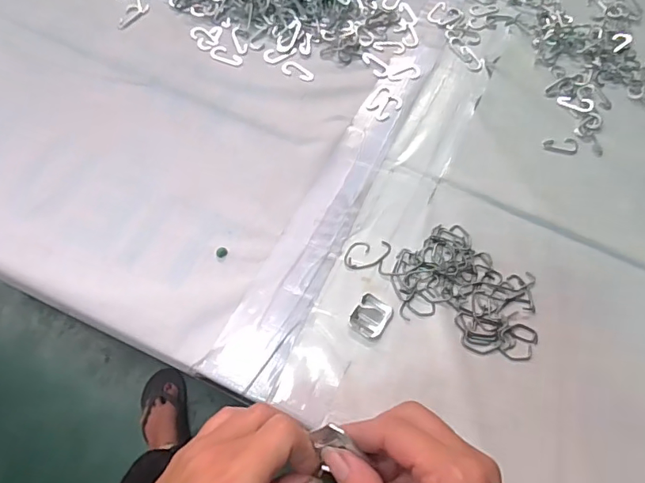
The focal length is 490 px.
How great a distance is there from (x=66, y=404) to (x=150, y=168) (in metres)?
0.92

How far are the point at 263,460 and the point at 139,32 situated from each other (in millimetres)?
500

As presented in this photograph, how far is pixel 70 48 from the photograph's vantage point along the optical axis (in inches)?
21.41

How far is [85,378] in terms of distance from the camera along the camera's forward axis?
1186 mm

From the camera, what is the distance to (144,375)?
3.958 ft

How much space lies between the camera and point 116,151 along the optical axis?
1.617 feet

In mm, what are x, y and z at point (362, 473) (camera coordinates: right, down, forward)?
(19, 111, 237)

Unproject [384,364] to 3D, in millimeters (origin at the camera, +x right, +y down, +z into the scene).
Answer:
(52, 101, 406)

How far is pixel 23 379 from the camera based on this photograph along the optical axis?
1.18 metres

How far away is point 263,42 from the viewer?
0.55 meters

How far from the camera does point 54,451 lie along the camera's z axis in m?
1.13

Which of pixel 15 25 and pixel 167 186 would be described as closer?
pixel 167 186

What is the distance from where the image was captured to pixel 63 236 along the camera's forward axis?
45.9cm

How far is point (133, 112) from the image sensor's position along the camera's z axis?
0.51 meters

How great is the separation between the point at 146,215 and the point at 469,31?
0.42 metres

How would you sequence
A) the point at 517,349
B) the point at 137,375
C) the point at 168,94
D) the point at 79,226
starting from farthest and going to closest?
the point at 137,375 → the point at 168,94 → the point at 79,226 → the point at 517,349

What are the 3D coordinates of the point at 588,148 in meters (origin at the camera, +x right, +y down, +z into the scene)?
(0.281, -0.099, 0.499)

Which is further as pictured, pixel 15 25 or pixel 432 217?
pixel 15 25

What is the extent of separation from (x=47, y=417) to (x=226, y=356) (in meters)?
0.97

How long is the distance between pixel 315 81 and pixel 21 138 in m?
0.30

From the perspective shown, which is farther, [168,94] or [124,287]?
[168,94]

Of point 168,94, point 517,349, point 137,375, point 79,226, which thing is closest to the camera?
point 517,349

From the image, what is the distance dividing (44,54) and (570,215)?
578mm
